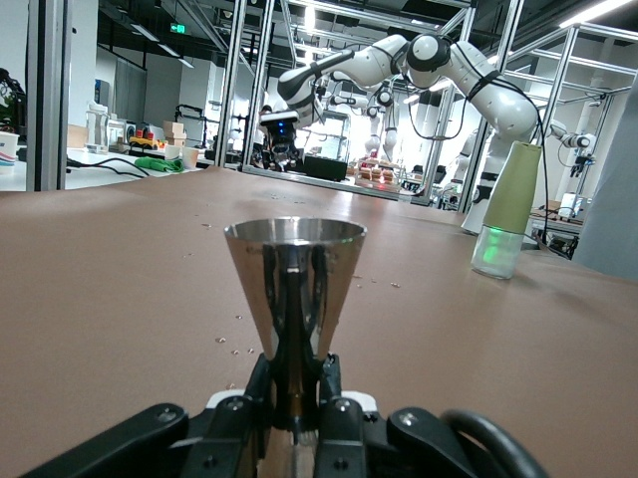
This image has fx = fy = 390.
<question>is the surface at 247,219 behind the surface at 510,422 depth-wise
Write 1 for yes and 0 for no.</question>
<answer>1</answer>
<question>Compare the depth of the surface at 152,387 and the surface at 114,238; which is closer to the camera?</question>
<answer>the surface at 152,387</answer>
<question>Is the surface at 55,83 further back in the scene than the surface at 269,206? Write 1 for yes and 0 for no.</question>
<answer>0</answer>
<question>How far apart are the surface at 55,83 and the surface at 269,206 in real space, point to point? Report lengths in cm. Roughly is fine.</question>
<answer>51 centimetres</answer>
